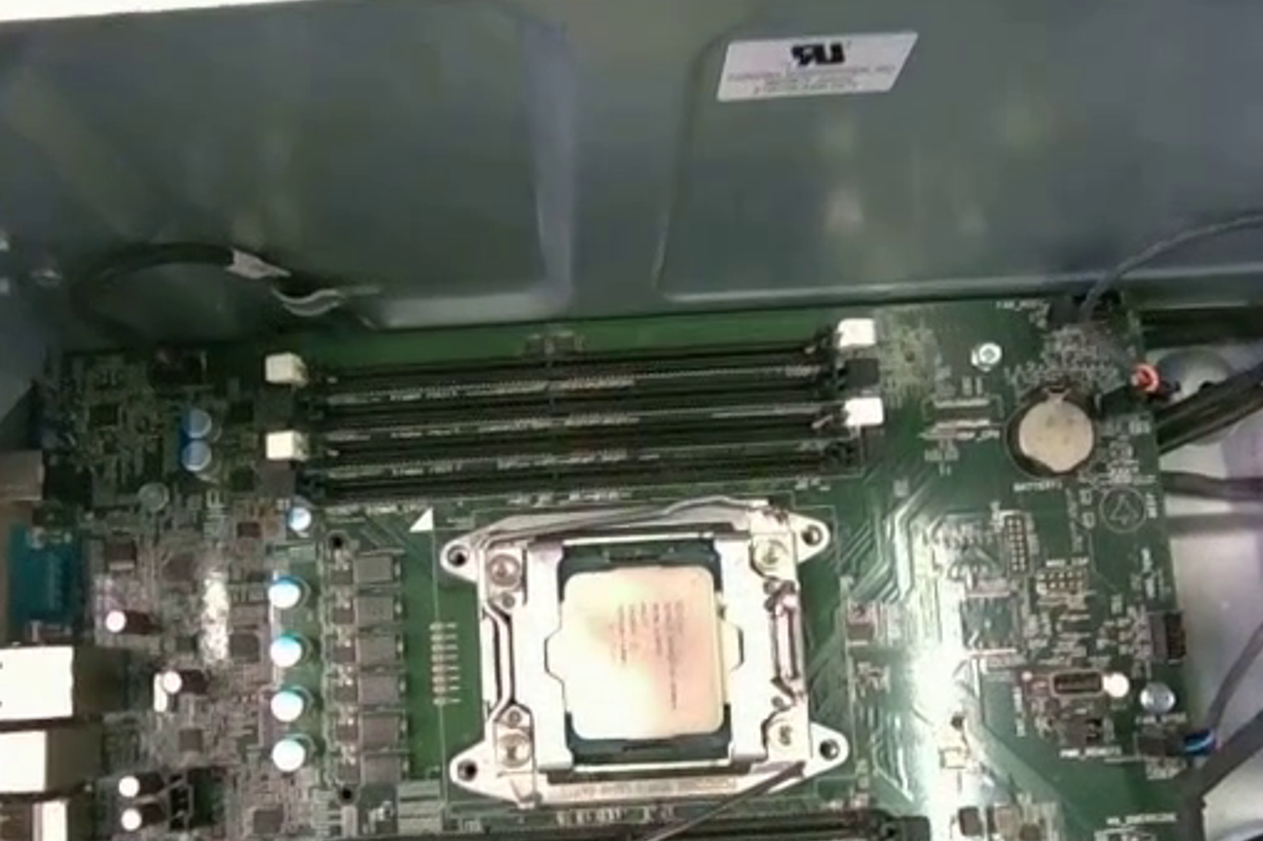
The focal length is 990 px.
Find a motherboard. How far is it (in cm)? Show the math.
Pixel: (466, 603)
Opposite edges: (106, 748), (1181, 702)
Size in pixels = √((1181 − 106)² + (748 − 702)²) = 1076 px
Real size ≈ 28.1 cm
Distance from the camera = focal length × real size ÷ size in pixels = 990 × 28.1 ÷ 1076 = 25.9 cm
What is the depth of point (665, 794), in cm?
25.4
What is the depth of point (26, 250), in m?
0.206
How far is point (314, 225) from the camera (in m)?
0.212
